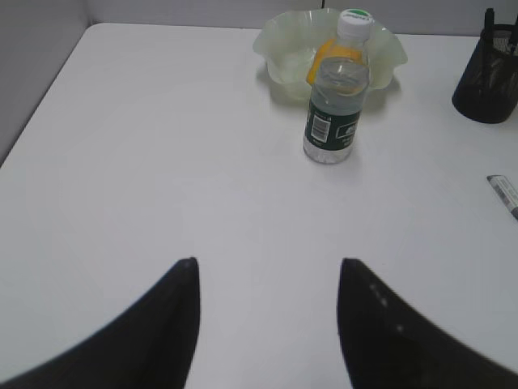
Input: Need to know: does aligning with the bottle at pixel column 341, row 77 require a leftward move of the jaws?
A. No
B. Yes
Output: A. No
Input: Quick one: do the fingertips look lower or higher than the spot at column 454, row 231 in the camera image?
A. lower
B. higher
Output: A. lower
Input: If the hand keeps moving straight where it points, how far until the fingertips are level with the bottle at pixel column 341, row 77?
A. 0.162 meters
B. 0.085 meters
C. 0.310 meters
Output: C. 0.310 meters
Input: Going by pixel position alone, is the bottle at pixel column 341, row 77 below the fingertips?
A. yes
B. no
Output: B. no
